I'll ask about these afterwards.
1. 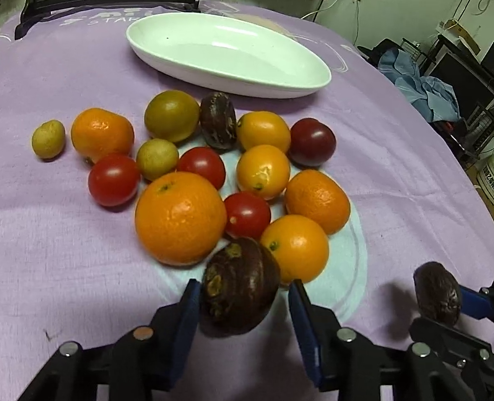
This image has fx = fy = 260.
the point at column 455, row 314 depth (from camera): 94 mm
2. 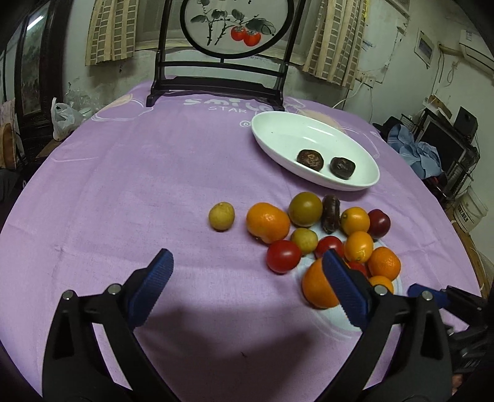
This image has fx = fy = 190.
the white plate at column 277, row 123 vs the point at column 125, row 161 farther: the white plate at column 277, row 123
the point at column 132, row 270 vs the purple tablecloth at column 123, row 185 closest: the point at column 132, row 270
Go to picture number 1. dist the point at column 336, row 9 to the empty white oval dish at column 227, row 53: 1134 mm
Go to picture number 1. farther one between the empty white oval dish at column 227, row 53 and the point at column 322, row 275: the empty white oval dish at column 227, row 53
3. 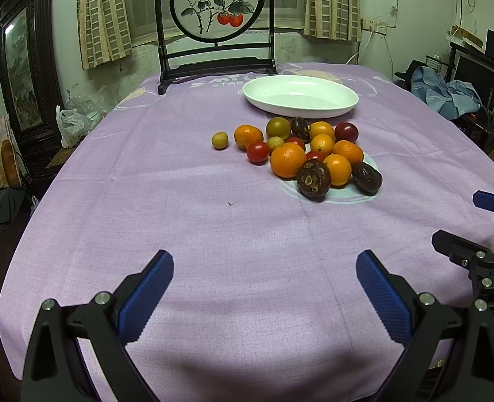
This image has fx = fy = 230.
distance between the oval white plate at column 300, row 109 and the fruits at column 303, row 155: 134 mm
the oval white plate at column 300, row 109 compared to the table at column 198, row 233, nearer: the table
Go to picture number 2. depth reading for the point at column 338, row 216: 195 mm
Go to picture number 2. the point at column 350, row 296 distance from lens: 72 mm
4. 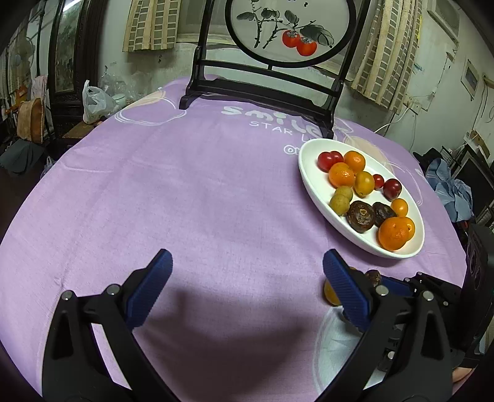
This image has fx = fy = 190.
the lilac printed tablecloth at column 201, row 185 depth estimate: 222 mm
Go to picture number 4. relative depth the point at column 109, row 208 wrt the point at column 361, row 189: -89 mm
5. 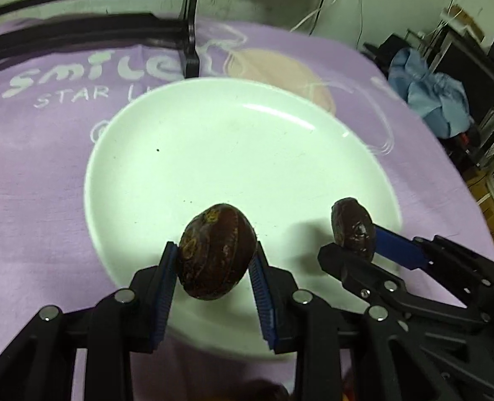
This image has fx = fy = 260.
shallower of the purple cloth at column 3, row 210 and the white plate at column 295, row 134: the purple cloth
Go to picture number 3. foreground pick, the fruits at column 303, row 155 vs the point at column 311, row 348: the point at column 311, row 348
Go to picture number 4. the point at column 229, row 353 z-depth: 109 mm
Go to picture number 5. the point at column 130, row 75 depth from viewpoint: 252 mm
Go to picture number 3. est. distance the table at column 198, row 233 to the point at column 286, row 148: 143 mm
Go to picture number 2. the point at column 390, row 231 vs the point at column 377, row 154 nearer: the point at column 390, row 231
